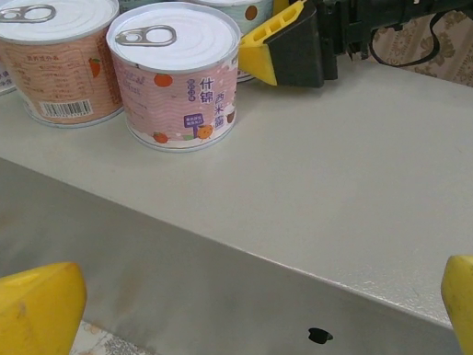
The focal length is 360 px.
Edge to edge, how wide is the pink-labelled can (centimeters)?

6.7

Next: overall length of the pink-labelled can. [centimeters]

9.5

